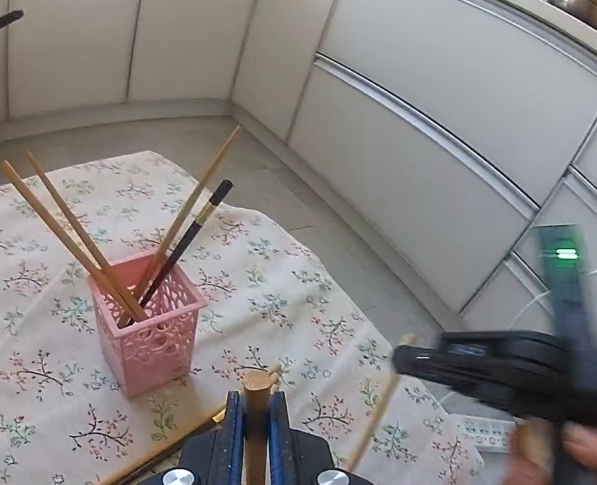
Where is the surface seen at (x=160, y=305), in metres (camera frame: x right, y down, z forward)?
(-0.123, 0.055, 0.331)

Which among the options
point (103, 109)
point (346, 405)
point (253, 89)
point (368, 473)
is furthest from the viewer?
point (253, 89)

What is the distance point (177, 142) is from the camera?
122.1 cm

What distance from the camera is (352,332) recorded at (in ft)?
1.480

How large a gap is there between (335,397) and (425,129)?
2.175 ft

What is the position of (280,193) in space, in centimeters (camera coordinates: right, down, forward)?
(-5.1, -14.8, 115.8)

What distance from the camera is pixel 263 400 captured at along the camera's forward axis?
111mm

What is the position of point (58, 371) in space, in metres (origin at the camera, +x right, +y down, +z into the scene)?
(-0.221, 0.112, 0.297)

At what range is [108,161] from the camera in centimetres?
56.0

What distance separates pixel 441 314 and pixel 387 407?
576mm

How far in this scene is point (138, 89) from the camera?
117.4 cm

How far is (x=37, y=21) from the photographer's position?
0.797 meters

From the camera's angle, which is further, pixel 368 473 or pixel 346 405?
pixel 346 405

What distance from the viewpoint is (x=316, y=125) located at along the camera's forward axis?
1099mm

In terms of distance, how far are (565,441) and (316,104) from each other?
3.496 feet

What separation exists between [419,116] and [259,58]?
66.2cm

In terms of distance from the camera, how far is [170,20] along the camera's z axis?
3.499ft

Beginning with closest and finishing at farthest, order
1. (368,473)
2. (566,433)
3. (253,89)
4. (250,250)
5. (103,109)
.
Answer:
(566,433) < (368,473) < (250,250) < (103,109) < (253,89)

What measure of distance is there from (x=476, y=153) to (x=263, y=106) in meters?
0.766

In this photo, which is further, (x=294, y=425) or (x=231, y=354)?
(x=231, y=354)

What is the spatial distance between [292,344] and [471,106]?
0.630 m

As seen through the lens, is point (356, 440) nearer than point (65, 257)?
Yes

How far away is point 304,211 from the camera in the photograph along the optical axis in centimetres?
111.9
